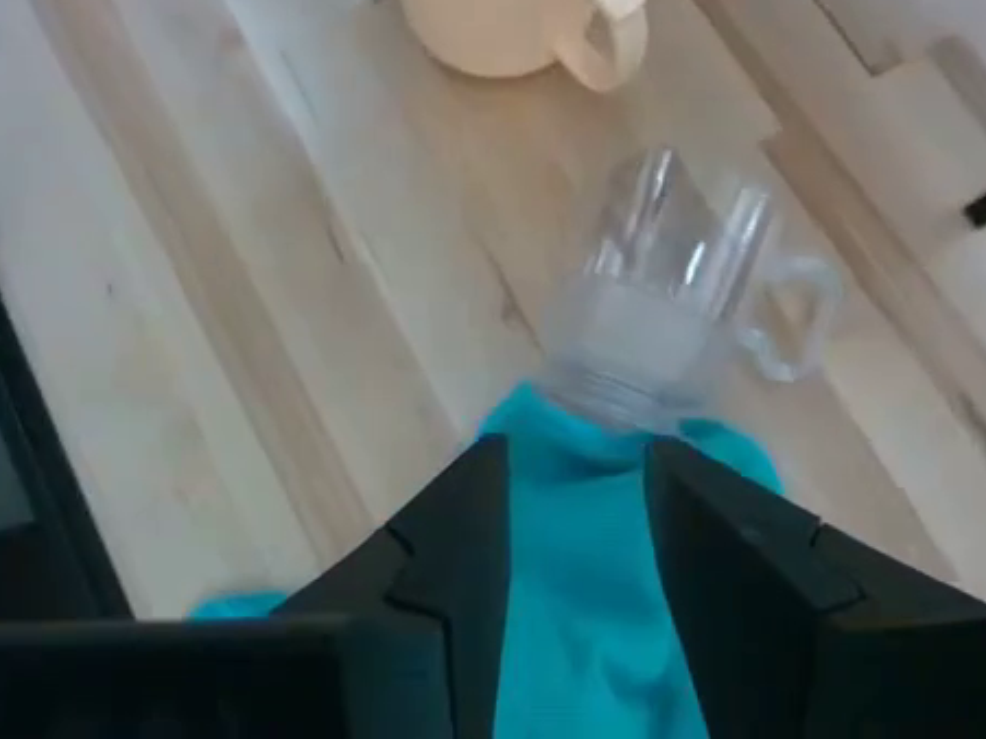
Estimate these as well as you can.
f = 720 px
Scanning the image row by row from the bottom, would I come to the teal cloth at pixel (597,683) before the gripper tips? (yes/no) Yes.
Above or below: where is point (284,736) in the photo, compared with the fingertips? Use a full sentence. In the photo, point (284,736) is below the fingertips.
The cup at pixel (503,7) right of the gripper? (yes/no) No
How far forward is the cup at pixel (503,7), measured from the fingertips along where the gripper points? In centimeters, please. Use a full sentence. Only counting the approach direction, the cup at pixel (503,7) is forward of the fingertip plane by 17.4 centimeters.
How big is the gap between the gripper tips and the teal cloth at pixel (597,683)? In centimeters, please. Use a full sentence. From the fingertips, the distance to the teal cloth at pixel (597,683) comes to 15.0 centimeters.
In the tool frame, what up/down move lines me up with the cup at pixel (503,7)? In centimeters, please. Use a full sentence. The up/down offset of the cup at pixel (503,7) from the tool axis, in the end effector's frame, is 7.8 centimeters up.
